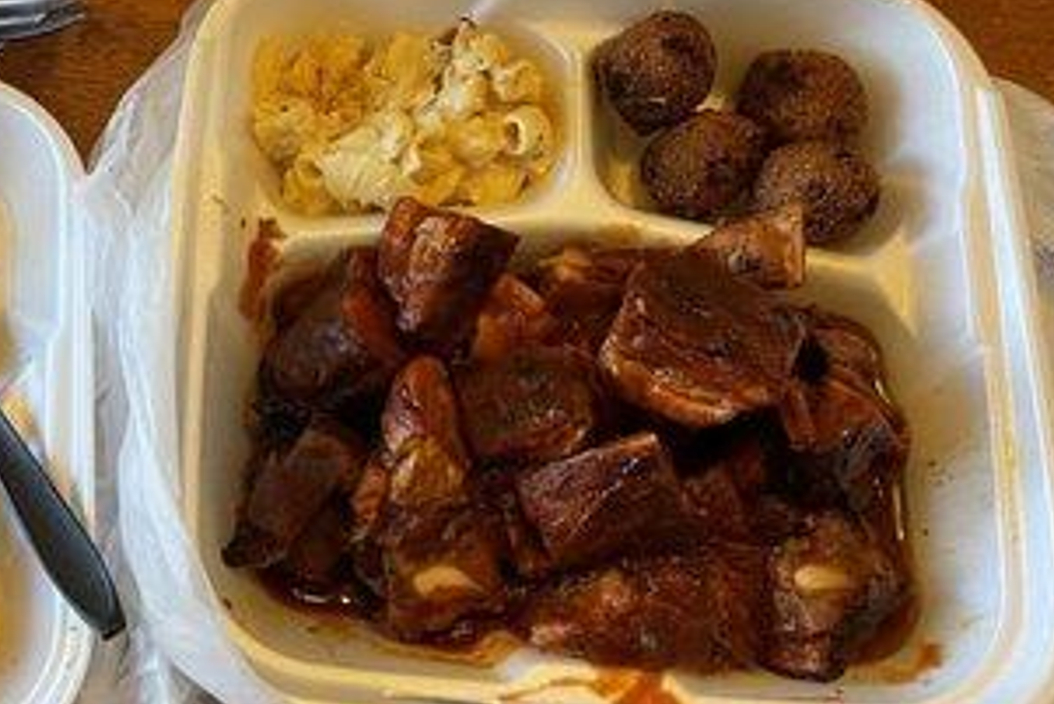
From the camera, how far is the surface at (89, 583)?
About 62.9 cm from the camera.

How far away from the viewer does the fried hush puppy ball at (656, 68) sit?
Estimated at 68.7 cm.

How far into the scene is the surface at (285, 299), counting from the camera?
Depth: 68.0 cm.

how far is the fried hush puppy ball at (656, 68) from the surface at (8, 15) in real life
Looks like 19.2 cm.

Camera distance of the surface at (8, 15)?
The surface at (8, 15) sits about 70.4 cm away.

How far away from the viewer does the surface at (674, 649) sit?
Roughly 61.5 cm from the viewpoint.

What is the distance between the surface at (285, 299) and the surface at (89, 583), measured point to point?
About 10.6 cm.

